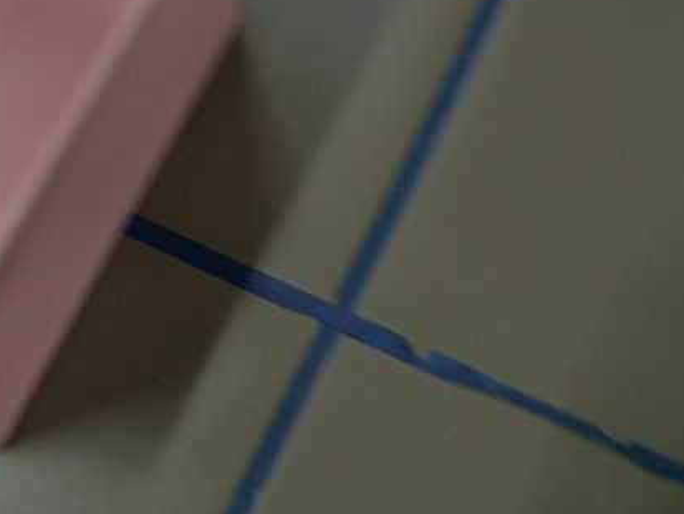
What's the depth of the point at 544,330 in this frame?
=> ~32.1 centimeters
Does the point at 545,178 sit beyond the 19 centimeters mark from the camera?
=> Yep
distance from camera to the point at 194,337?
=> ~32.8 centimeters
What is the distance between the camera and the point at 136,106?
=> ~27.6 centimeters
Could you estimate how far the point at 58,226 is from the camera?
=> ~25.8 centimeters
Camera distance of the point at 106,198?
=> ~29.3 centimeters
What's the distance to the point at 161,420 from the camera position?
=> ~32.2 centimeters
